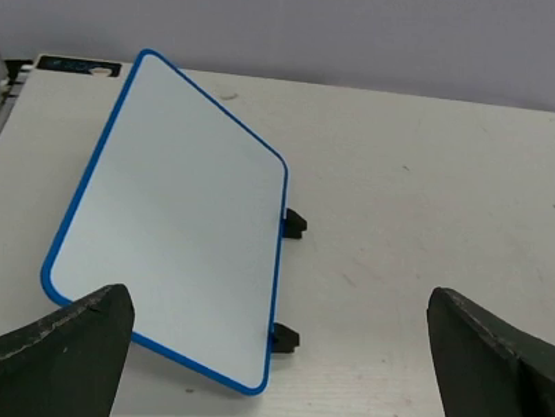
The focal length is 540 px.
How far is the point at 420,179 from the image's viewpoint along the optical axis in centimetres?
70.5

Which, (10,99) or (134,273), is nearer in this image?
(134,273)

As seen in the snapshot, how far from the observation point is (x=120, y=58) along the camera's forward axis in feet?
2.622

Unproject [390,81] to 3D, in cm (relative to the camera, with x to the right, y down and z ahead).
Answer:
(17.4, -19.3, 83.2)

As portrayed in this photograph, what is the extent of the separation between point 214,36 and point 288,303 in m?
0.419

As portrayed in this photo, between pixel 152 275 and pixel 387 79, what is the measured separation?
1.776ft

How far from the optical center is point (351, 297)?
56.3cm

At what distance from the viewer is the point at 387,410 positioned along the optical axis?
0.481 m

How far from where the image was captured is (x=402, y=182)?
0.698 meters

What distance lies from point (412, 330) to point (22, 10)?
64.5cm

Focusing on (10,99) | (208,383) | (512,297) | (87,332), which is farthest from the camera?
(10,99)

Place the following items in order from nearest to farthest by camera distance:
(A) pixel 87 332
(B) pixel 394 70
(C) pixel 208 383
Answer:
(A) pixel 87 332, (C) pixel 208 383, (B) pixel 394 70

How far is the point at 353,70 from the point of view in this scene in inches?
32.26

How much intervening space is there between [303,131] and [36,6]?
391mm

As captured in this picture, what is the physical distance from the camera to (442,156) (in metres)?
0.746

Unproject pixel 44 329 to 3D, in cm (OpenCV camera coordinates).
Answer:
(-4.7, 2.4, 10.9)

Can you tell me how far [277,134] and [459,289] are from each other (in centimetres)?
31.0

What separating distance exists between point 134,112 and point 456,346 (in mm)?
425

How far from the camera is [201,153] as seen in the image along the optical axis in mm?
537

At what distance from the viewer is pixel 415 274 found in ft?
1.953

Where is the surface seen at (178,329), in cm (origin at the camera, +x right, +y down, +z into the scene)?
(-7.7, 9.5, 42.2)

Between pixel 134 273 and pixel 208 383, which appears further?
pixel 208 383
